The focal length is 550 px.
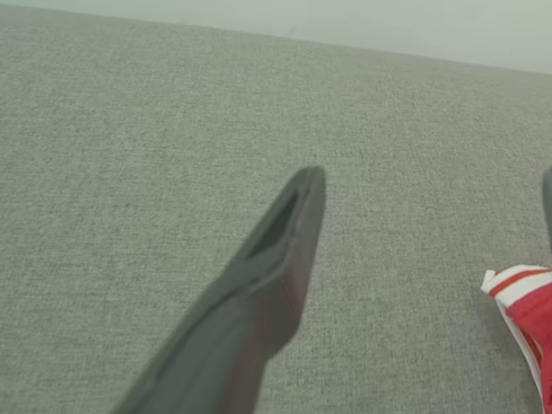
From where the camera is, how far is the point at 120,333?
22.6 cm

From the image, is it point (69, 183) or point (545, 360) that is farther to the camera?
point (69, 183)

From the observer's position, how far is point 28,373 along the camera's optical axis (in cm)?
21.4

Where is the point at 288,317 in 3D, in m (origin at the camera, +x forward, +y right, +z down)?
(0.086, 0.002, 0.017)

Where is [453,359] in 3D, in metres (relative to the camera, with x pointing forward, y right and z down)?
(0.221, 0.073, 0.064)

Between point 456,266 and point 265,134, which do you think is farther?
point 265,134

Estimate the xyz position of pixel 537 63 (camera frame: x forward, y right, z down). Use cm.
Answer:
(59.3, 30.8, -17.1)

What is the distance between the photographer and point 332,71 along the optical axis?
0.384 meters

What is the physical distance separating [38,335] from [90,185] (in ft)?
0.257

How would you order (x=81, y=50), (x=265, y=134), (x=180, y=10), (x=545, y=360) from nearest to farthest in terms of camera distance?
1. (x=545, y=360)
2. (x=265, y=134)
3. (x=81, y=50)
4. (x=180, y=10)

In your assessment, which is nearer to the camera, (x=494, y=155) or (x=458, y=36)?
(x=494, y=155)

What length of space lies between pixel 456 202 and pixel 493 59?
1.249 ft

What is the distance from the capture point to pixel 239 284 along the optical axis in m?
0.081

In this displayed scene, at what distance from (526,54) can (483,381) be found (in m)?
0.495

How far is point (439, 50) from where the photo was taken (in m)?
0.586

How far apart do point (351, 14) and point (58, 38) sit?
290mm

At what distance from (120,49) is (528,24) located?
1.419 feet

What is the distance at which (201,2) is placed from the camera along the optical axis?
55.1 centimetres

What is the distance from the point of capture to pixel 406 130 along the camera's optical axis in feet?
1.095

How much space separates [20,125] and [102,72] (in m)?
0.064

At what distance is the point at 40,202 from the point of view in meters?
0.272

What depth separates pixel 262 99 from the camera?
1.131 feet

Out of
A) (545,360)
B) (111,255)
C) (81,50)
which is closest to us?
(545,360)
